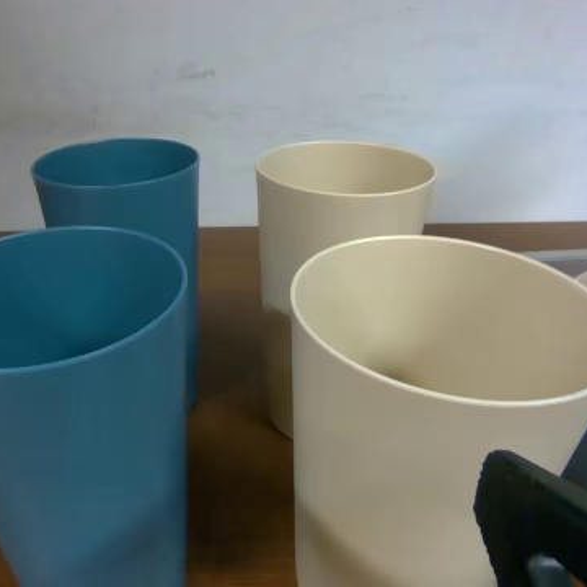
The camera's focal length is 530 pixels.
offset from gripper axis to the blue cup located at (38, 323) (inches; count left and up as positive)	[2.9, -1.2]
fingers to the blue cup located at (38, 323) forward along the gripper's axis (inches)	4.4
